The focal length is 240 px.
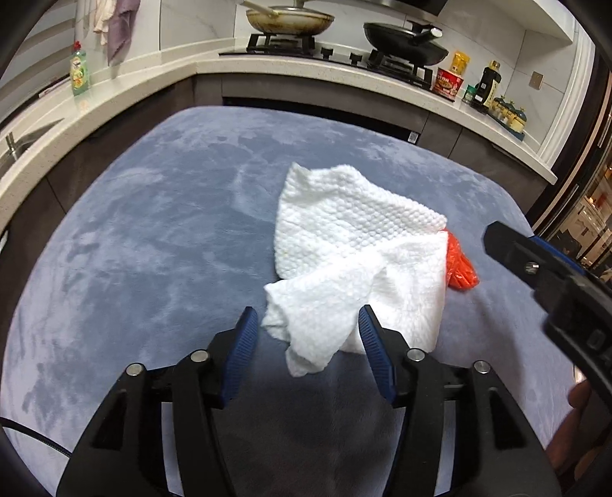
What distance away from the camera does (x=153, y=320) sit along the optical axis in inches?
4.92

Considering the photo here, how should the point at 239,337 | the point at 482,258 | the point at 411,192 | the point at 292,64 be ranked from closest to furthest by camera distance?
1. the point at 239,337
2. the point at 482,258
3. the point at 411,192
4. the point at 292,64

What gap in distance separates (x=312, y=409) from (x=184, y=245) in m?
0.14

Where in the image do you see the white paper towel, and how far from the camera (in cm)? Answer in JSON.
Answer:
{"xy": [356, 260], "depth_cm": 12.4}

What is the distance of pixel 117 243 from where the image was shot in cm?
15.3

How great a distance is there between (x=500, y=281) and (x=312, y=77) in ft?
1.95

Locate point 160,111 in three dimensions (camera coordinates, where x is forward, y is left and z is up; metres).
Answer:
(0.429, 0.362, 0.339)

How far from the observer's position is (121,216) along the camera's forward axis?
0.17 metres

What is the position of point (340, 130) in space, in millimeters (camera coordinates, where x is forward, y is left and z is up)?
(332, -53, 184)

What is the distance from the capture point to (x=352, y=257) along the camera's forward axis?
0.13 m

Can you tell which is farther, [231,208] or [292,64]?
[292,64]

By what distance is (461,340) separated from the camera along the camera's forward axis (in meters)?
0.15

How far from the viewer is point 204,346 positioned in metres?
0.12

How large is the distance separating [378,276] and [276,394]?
0.09 meters

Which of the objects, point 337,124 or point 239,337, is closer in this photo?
point 239,337

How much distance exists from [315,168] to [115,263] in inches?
8.62

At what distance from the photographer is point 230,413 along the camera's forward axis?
0.335 ft

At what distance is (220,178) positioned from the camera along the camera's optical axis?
0.22 m
